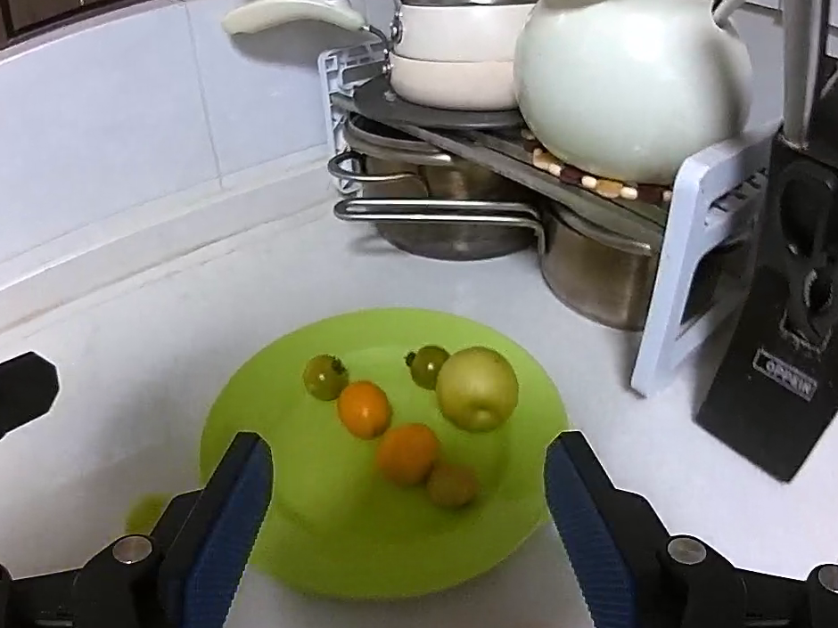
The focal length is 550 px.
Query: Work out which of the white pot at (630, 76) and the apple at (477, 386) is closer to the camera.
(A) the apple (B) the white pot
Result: (B)
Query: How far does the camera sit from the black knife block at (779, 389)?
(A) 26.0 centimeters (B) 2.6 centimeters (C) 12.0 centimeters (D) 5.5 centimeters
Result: (A)
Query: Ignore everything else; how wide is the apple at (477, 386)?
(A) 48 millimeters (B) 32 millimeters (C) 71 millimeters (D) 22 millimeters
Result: (A)
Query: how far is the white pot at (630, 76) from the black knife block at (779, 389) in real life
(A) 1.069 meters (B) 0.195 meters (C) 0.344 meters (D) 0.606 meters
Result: (B)
